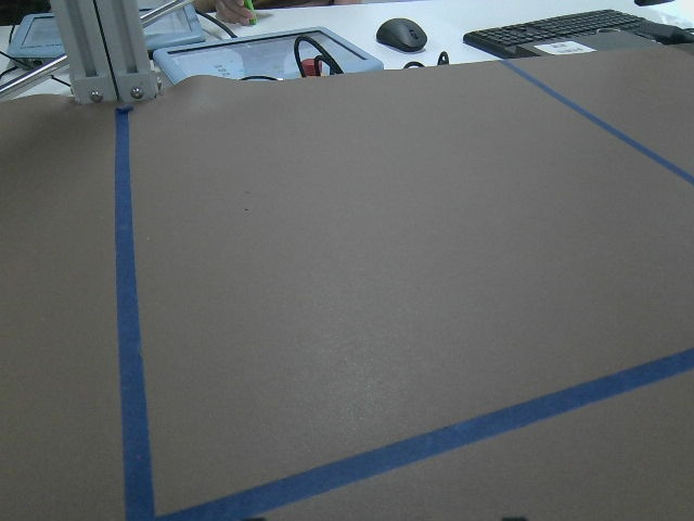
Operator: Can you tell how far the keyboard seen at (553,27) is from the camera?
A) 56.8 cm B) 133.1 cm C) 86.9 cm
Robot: C
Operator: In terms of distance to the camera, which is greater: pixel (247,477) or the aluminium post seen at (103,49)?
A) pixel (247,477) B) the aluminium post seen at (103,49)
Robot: B
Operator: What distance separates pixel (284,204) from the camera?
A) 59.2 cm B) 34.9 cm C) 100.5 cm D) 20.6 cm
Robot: B
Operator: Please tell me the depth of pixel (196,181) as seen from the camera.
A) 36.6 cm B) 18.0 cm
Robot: A
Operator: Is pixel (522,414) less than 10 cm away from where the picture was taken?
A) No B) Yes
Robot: A
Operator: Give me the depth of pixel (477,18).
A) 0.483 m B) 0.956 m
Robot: B
